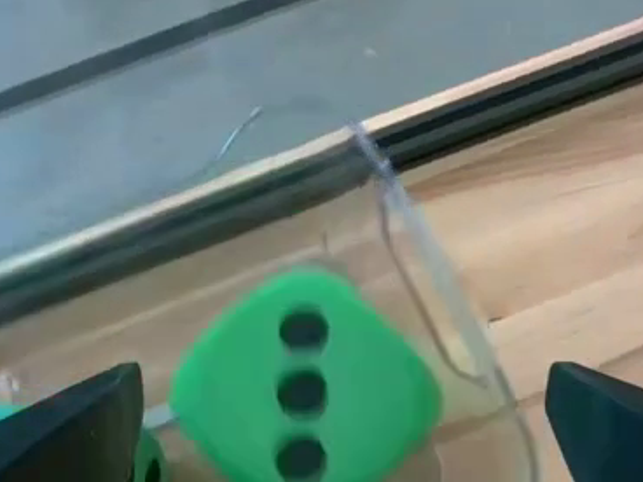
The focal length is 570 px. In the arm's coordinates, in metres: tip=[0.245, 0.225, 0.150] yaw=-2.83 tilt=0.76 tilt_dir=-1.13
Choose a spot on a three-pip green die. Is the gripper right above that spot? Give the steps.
Three-pip green die: at (301, 400)
Where the gripper would land: (360, 436)
Error right in the image: about -0.018 m
Error up in the image: about 0.011 m
Image right, in the arm's axes = (cos(yaw), sin(yaw)) = (cos(-2.83), sin(-2.83)) = (-0.952, -0.307)
Image up, in the arm's axes = (-sin(yaw), cos(yaw)) = (0.307, -0.952)
Move = error right * image right + error up * image up = -0.018 * (-0.952, -0.307) + 0.011 * (0.307, -0.952) = (0.021, -0.005) m
Target = tip + move = (0.245, 0.225) + (0.021, -0.005) = (0.266, 0.220) m
Distance to move = sqrt(0.021^2 + (-0.005)^2) = 0.022 m
Lined up (within 0.02 m)? 0.022 >= 0.02, so no
